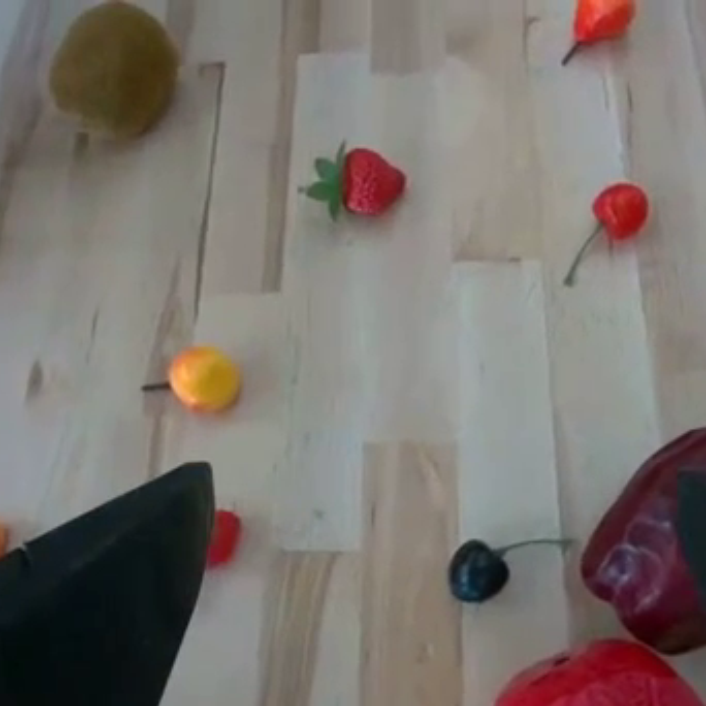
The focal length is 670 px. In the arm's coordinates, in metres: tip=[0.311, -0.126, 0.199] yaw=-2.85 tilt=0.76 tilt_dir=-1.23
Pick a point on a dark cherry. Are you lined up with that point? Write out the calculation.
Dark cherry: at (477, 572)
Where the gripper would land if it went straight down: (436, 600)
Offset right in the image ≈ 0.016 m
Offset up in the image ≈ 0.009 m
Image right, in the arm's axes = (cos(yaw), sin(yaw)) = (cos(-2.85), sin(-2.85)) = (-0.958, -0.287)
Image up, in the arm's axes = (-sin(yaw), cos(yaw)) = (0.287, -0.958)
Move = offset right × image right + offset up × image up = 0.016 × (-0.958, -0.287) + 0.009 × (0.287, -0.958) = (-0.013, -0.013) m
Goal = tip + move = (0.311, -0.126) + (-0.013, -0.013) = (0.298, -0.139) m
Length of the move = √((-0.013)² + (-0.013)²) = 0.018 m
Lined up (within 0.02 m)? 0.018 < 0.02, so yes
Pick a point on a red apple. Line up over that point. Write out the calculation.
Red apple: at (607, 698)
Where the gripper would land if it went straight down: (436, 600)
Offset right in the image ≈ 0.053 m
Offset up in the image ≈ -0.036 m
Image right, in the arm's axes = (cos(yaw), sin(yaw)) = (cos(-2.85), sin(-2.85)) = (-0.958, -0.287)
Image up, in the arm's axes = (-sin(yaw), cos(yaw)) = (0.287, -0.958)
Move = offset right × image right + offset up × image up = 0.053 × (-0.958, -0.287) + (-0.036) × (0.287, -0.958) = (-0.061, 0.019) m
Goal = tip + move = (0.311, -0.126) + (-0.061, 0.019) = (0.250, -0.107) m
Length of the move = √((-0.061)² + 0.019²) = 0.064 m
Lined up to begin with (within 0.02 m)? 0.064 ≥ 0.02, so no
